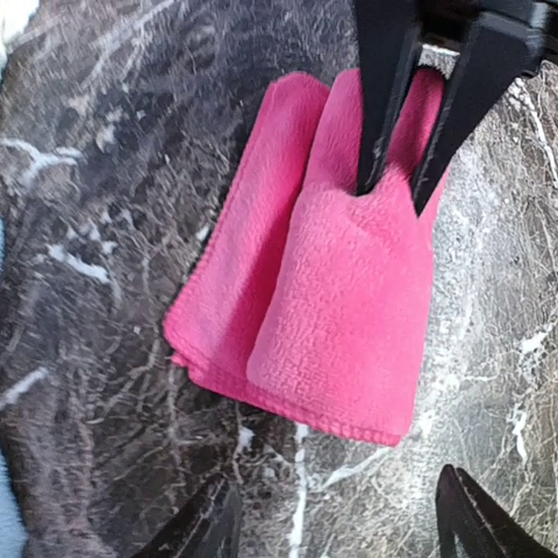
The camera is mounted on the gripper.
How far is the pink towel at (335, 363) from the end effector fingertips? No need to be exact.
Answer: 37 mm
